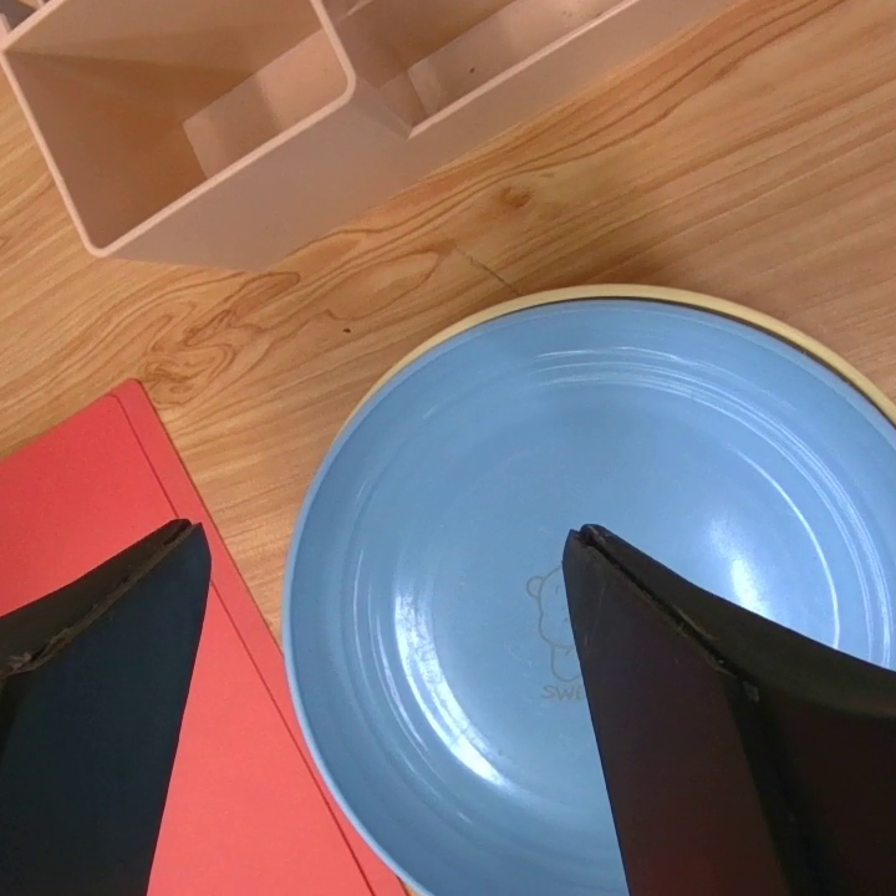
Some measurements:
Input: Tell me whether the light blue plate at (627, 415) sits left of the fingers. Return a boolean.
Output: False
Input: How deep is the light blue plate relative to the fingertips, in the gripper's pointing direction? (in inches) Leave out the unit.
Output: 3.2
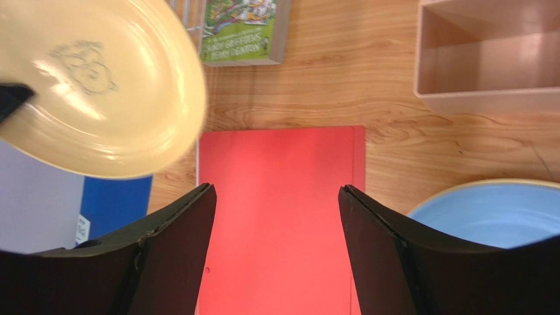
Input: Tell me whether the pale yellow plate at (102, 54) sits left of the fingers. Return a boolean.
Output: True
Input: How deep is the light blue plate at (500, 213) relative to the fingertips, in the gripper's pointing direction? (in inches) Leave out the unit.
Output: 0.9
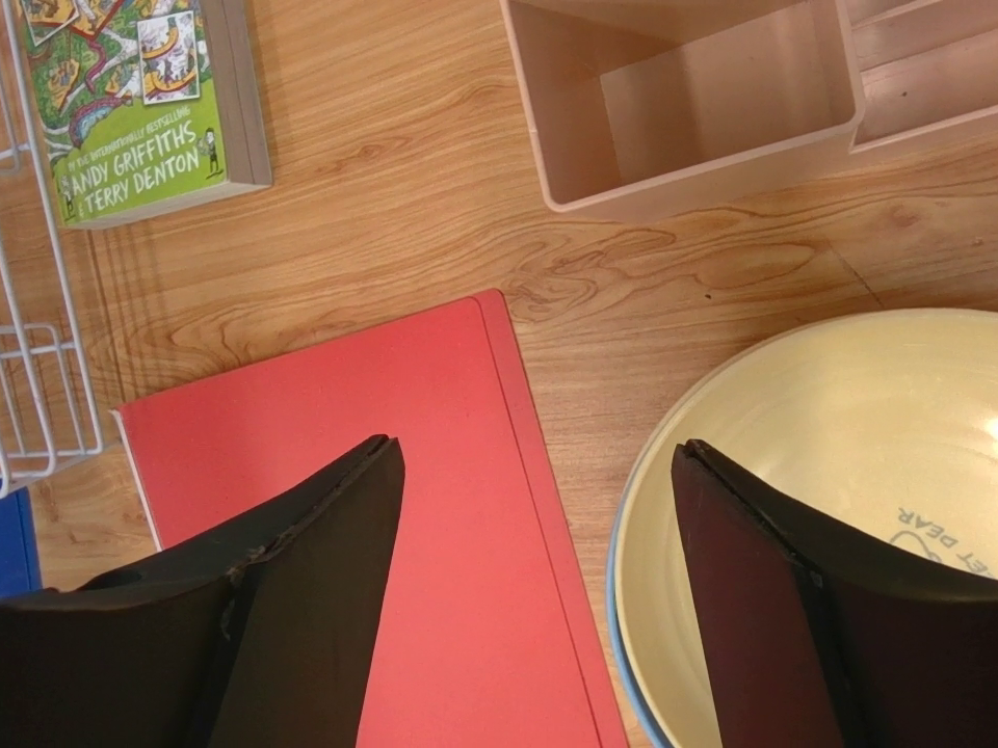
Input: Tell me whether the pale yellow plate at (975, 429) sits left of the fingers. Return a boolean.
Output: False
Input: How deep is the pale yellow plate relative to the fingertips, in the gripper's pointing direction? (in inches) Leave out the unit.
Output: 1.8
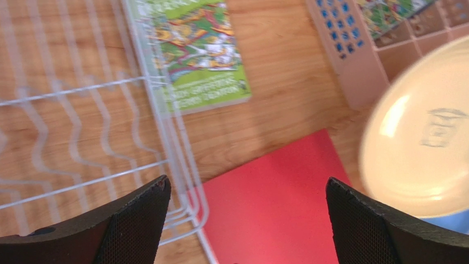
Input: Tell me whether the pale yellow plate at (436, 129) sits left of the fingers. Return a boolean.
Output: False
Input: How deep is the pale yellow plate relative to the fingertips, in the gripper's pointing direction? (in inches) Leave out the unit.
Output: 4.4
